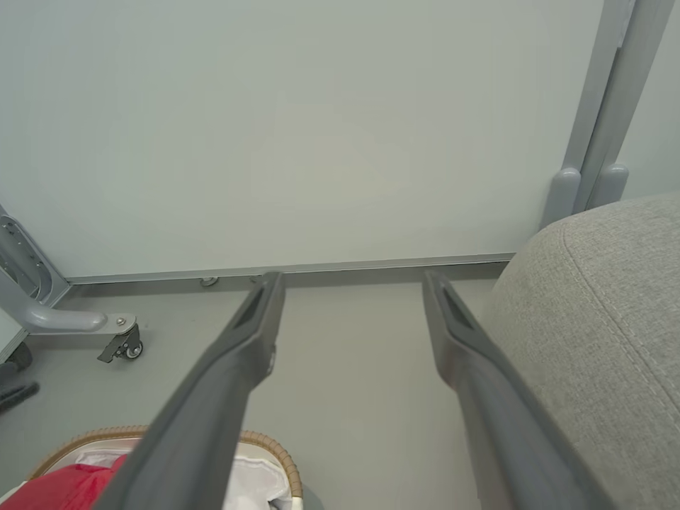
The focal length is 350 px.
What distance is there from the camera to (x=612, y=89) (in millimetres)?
428

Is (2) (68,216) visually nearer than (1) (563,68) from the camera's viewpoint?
No

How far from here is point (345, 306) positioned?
2.149ft

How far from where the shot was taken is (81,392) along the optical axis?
0.584 metres

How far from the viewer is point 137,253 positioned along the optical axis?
0.653 metres

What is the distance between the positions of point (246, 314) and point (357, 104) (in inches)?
16.87

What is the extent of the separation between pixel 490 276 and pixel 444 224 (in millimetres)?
174

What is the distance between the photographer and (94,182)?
560mm

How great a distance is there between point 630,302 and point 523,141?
346 millimetres

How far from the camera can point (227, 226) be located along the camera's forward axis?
0.601 m

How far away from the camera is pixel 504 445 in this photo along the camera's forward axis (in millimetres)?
60

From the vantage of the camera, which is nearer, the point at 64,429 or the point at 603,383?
the point at 603,383

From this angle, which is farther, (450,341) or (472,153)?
(472,153)

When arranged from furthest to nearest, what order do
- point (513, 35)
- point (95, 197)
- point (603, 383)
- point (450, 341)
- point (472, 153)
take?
point (95, 197) → point (472, 153) → point (513, 35) → point (603, 383) → point (450, 341)

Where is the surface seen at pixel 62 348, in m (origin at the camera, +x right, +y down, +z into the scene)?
(-0.543, 0.183, 0.668)

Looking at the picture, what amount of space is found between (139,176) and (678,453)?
0.654m

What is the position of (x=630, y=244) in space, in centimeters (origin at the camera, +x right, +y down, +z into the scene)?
(19.0, -0.7, 22.2)

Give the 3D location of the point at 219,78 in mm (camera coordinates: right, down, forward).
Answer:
(-156, -229, 450)

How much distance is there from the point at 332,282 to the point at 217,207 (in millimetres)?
268

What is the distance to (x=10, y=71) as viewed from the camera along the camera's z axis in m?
0.454

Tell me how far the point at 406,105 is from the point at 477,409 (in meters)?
0.454

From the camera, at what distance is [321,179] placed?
20.95 inches

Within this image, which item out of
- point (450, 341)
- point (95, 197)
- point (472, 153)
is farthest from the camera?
point (95, 197)
